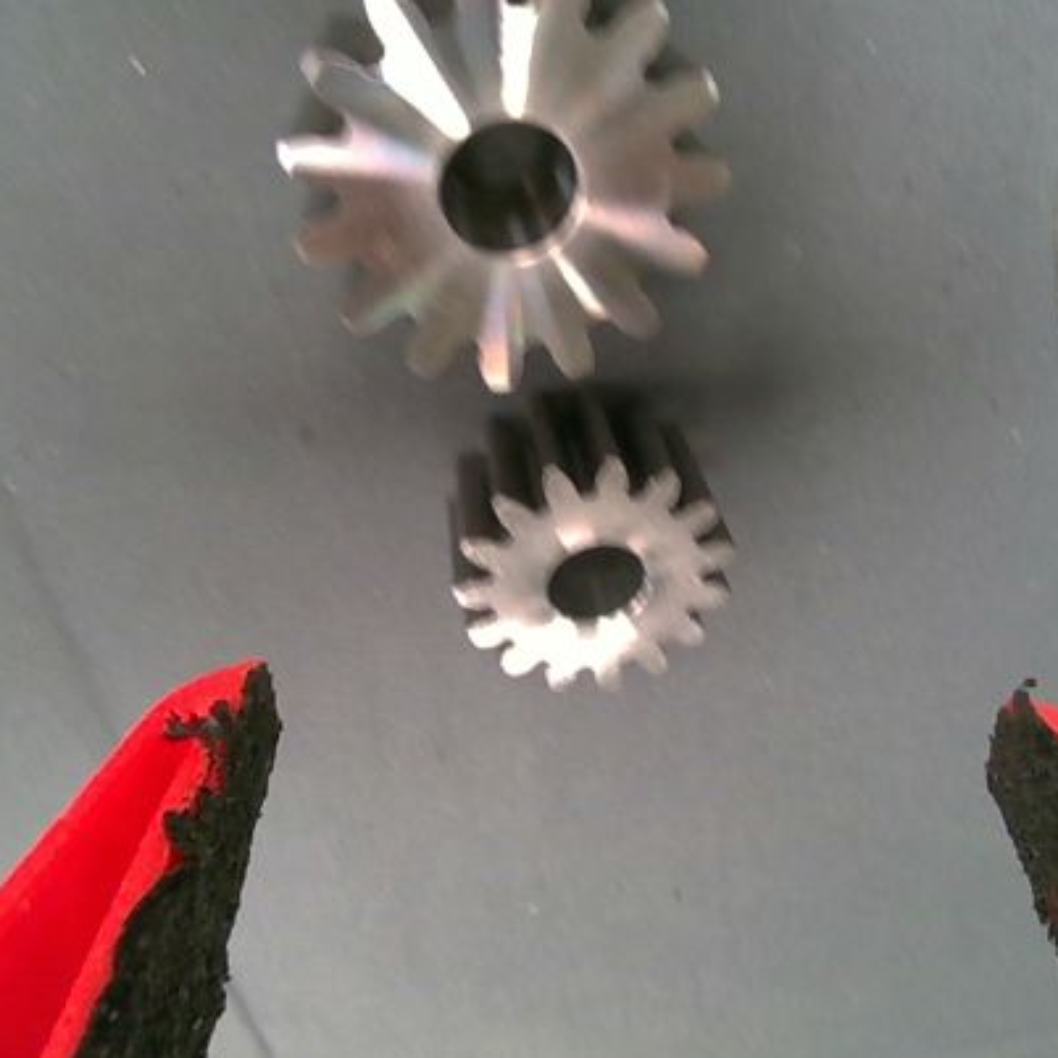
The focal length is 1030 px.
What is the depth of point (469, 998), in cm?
25.5
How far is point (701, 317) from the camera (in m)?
0.166
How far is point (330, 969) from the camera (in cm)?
24.3
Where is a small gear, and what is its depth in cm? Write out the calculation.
Location: (588, 532)
Endpoints: (585, 392), (596, 679)
Apparent span = sqrt((596 - 585)**2 + (679 - 392)**2) = 287 px
Physical span ~ 4.7 cm
Distance from the camera = focal length * physical span / apparent span = 1030 * 4.7 / 287 = 16.9 cm
